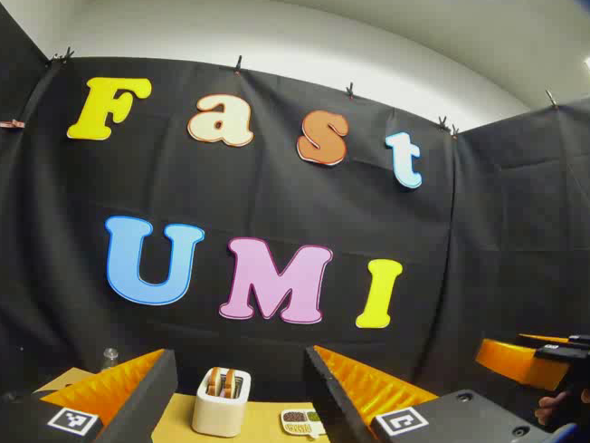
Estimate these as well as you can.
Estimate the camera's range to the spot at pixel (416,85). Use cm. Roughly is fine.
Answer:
137
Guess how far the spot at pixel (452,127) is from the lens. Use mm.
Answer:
1367
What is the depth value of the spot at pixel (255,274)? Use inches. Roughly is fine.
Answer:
37
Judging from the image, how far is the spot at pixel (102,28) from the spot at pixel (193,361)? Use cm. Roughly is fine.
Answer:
173
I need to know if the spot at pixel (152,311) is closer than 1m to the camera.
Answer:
yes
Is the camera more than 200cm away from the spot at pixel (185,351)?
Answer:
no
